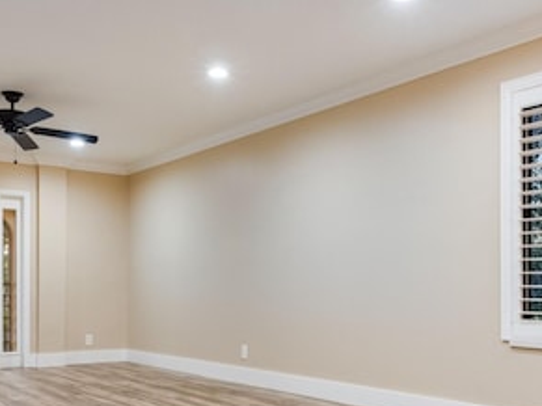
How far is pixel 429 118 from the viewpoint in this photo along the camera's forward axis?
4764 mm

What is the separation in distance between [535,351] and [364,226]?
65.6 inches

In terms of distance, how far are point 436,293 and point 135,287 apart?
15.0ft

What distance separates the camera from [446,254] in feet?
14.8

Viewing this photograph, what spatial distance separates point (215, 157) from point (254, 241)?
116cm

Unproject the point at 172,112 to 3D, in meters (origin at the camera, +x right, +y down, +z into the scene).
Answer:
(-0.91, -0.81, 6.09)

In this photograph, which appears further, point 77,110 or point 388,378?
point 77,110

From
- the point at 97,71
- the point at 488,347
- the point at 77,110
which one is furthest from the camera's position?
the point at 77,110

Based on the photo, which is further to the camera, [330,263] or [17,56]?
[330,263]

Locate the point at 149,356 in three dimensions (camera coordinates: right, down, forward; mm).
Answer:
(-1457, 1854, 7610)

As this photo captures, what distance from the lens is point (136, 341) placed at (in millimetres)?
7943

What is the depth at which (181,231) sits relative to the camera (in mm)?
7343

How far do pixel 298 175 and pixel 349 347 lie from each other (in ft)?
5.26

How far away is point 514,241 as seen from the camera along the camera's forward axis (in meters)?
4.12

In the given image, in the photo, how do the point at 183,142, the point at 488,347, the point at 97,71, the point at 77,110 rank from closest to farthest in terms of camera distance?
1. the point at 488,347
2. the point at 97,71
3. the point at 77,110
4. the point at 183,142

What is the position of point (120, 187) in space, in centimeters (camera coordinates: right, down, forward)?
(-194, -18, 838)

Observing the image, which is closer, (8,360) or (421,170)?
(421,170)

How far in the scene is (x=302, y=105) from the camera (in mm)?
5833

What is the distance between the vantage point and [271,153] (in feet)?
20.3

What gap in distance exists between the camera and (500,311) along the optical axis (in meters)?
4.14

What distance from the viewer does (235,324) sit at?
252 inches

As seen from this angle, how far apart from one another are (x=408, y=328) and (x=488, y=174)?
1.22 meters

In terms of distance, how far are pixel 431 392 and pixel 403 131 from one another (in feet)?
6.25
